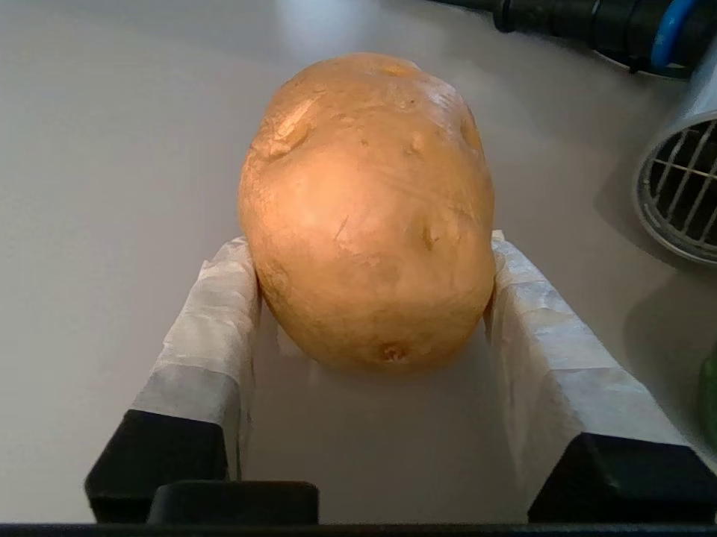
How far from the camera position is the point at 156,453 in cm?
6.2

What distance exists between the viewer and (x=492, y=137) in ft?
0.695

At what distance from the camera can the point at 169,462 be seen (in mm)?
61

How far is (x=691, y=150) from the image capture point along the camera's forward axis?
0.156 meters

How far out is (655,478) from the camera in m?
0.063

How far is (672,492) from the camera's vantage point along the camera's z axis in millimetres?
62

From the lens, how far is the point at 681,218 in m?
0.165

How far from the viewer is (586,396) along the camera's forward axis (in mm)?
76
